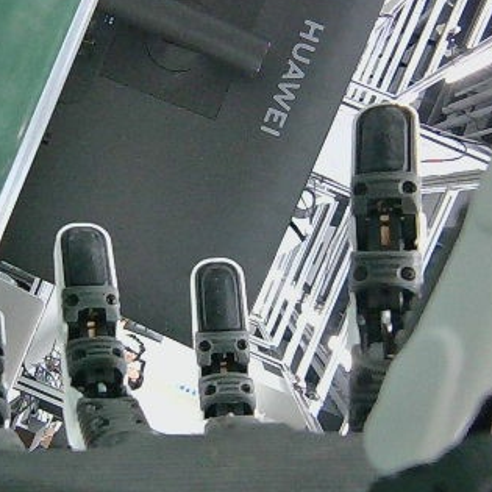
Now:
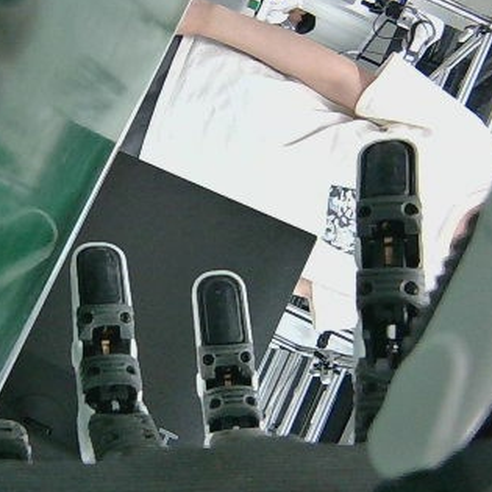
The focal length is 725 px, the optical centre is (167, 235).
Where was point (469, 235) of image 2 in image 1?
on the gripper
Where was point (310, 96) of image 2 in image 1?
out of view
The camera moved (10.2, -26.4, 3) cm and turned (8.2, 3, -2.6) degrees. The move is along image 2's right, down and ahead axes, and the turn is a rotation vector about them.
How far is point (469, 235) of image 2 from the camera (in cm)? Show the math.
Same point in image 1: it moves with the camera, so can't triangulate
Estimated depth ≈ 7.7 cm
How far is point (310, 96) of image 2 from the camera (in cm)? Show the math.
Same point in image 1: out of view, so can't triangulate
Estimated depth ≈ 122.5 cm
